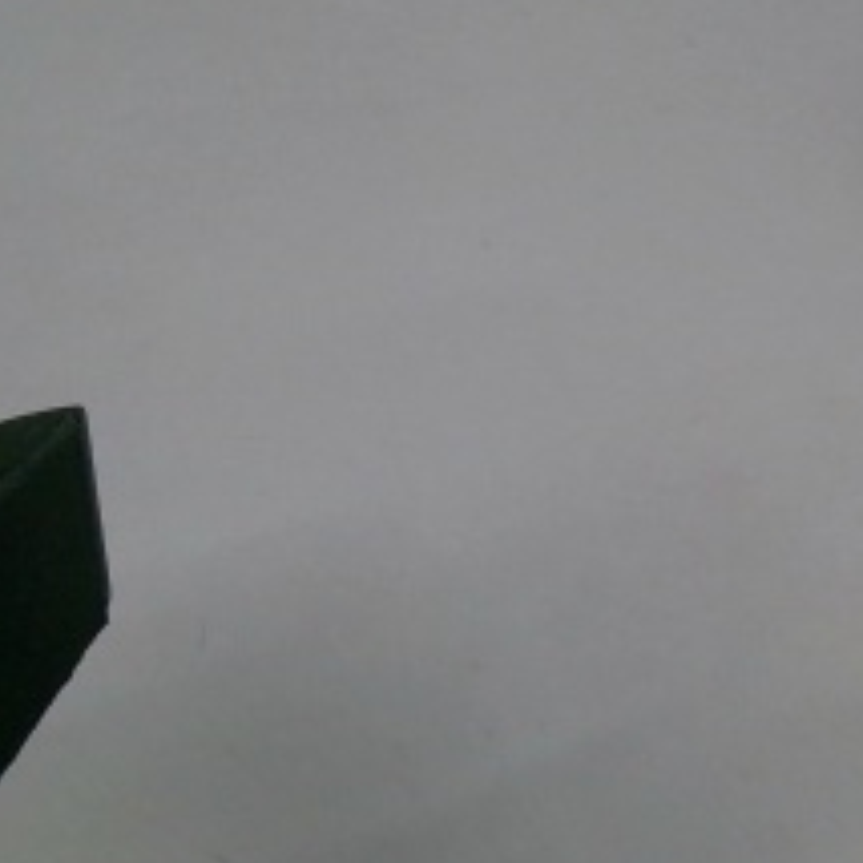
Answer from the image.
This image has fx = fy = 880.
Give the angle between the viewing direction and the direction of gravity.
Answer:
~38 deg
